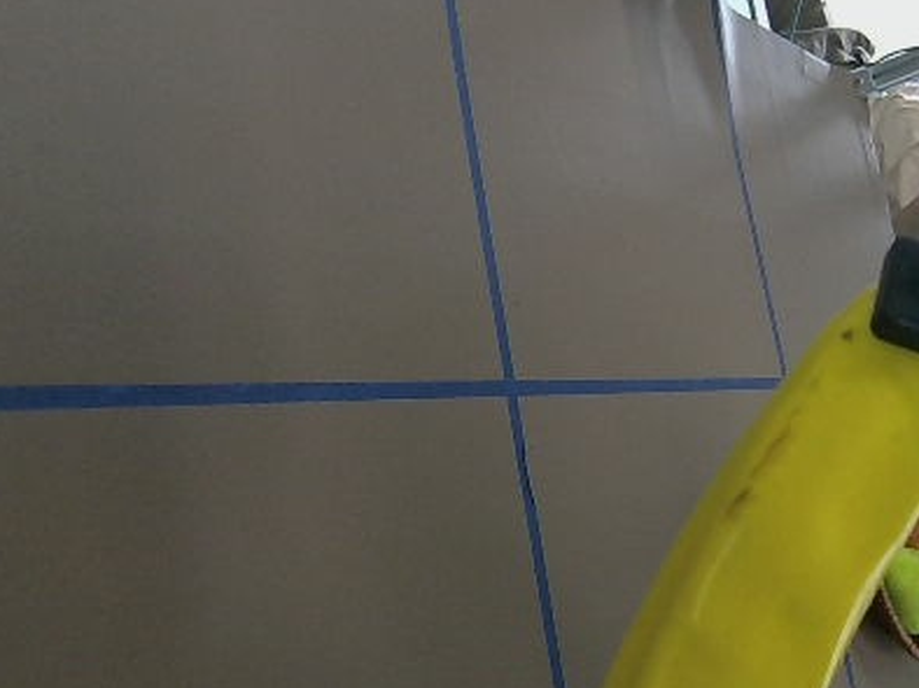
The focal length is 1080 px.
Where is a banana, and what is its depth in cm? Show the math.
Position in the image: (742, 628)
Endpoints: (673, 548), (853, 632)
Apparent span = sqrt((853 - 673)^2 + (632 - 548)^2) = 199 px
Real span ≈ 3.6 cm
Depth = focal length * real span / apparent span = 1080 * 3.6 / 199 = 19.5 cm
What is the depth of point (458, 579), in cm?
60.6
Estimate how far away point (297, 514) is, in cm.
53.2
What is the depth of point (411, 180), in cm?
66.0
